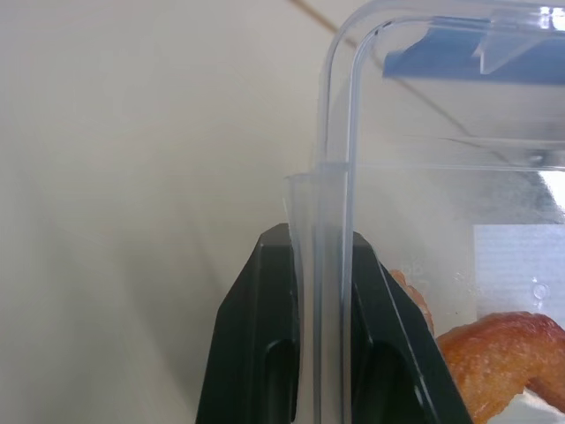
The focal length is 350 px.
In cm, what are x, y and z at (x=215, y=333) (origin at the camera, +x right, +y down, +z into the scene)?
(-1.2, 2.2, 6.3)

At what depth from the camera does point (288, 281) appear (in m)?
0.068

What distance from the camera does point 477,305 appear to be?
121 mm

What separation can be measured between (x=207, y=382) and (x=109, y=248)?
0.273 feet

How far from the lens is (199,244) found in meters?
0.131

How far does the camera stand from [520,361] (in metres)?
0.103

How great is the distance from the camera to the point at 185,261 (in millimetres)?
127

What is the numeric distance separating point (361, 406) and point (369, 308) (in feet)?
0.061

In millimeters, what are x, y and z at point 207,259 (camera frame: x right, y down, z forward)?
(-28, 17, 130)

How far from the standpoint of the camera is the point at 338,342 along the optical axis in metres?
0.071

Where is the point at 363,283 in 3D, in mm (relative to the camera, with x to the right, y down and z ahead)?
(16, 14, 70)

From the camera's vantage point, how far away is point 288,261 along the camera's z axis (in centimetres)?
7.2

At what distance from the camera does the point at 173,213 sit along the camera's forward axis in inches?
5.29

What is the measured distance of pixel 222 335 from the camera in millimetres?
63

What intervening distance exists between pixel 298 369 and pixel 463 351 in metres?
0.068
